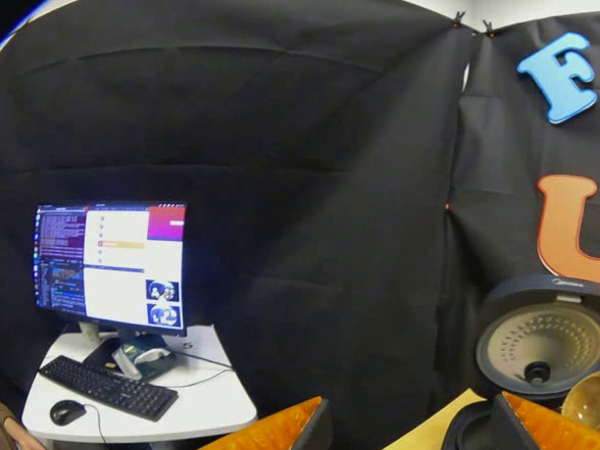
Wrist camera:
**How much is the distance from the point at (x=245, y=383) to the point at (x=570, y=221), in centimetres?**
102.6

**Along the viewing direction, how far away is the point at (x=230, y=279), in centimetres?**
84.7

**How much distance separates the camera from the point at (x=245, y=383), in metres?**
0.850

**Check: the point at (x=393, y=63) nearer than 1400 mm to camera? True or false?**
true

